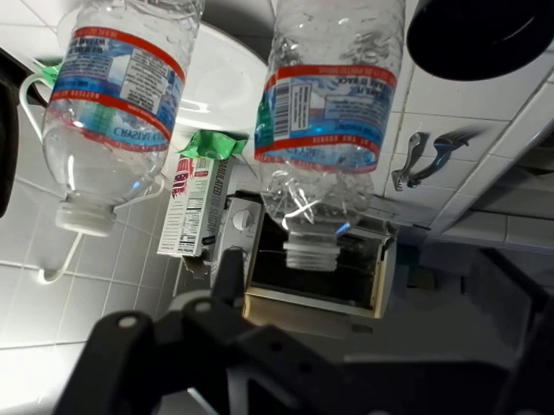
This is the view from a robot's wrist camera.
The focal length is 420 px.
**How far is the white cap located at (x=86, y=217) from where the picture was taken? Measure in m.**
0.214 m

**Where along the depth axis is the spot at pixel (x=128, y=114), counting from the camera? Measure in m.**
0.213 m

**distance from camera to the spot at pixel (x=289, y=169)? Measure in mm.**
205 mm

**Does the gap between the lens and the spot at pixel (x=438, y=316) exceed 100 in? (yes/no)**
No

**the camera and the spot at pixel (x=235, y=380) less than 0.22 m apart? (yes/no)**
Yes

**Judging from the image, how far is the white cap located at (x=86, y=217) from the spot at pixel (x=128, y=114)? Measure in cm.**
5.6 cm

